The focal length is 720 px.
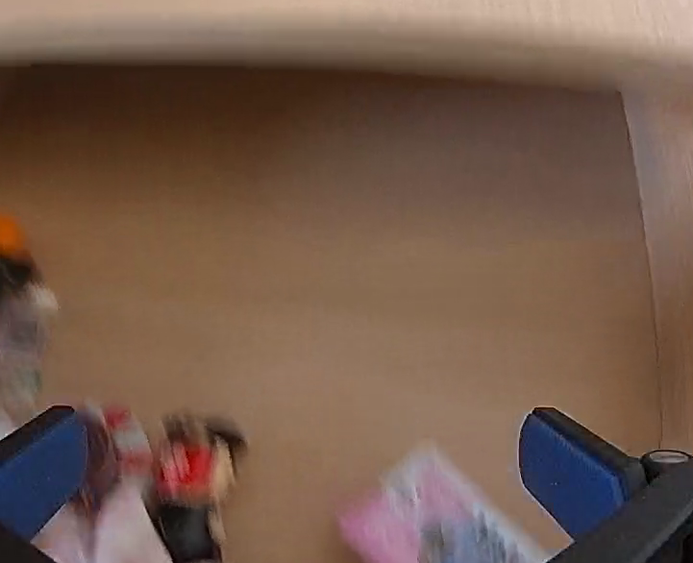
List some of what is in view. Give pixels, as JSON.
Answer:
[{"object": "orange toy", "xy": [0, 229]}, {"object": "clear packet", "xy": [3, 354]}, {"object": "pink printed box", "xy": [437, 538]}]

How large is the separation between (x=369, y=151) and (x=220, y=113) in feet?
0.302

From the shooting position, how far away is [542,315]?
321 mm

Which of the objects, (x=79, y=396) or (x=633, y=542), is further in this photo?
(x=79, y=396)

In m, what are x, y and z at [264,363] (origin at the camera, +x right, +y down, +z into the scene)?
(-0.036, 0.037, 0.316)

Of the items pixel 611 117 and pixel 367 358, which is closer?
pixel 367 358

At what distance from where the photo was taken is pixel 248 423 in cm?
30.1

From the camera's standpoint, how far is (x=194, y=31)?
0.262 metres

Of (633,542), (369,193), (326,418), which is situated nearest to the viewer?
(633,542)

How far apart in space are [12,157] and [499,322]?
0.967ft

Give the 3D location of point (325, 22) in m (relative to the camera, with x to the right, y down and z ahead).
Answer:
(-0.007, -0.096, 0.253)

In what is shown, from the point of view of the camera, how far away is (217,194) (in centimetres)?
37.1

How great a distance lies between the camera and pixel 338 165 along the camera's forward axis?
37.7 cm

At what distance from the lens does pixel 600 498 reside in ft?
0.334

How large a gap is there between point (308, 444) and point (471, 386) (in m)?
0.074

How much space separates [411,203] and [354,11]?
12.7 centimetres

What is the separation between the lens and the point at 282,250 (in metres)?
0.349

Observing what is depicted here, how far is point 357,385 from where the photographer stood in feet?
1.011
